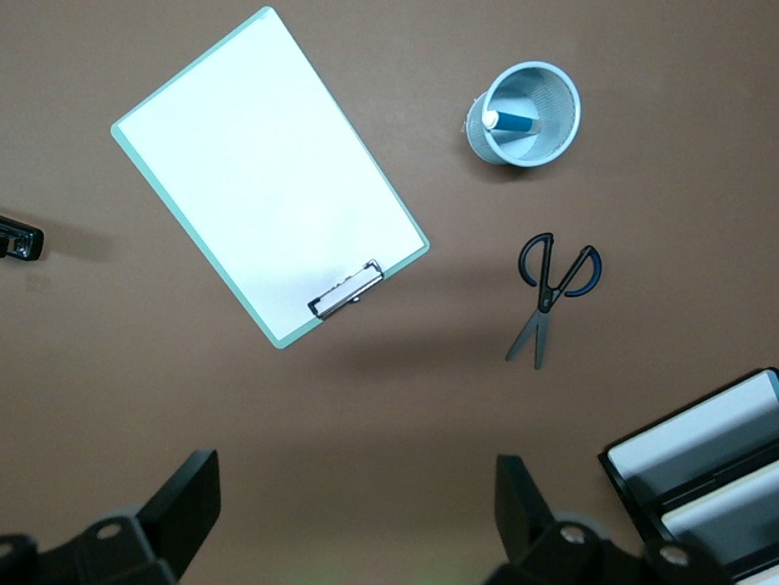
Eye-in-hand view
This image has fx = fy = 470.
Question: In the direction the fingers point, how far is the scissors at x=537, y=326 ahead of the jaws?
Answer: The scissors at x=537, y=326 is 39.7 centimeters ahead.

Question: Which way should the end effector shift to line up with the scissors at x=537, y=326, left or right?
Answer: Right, no doubt.

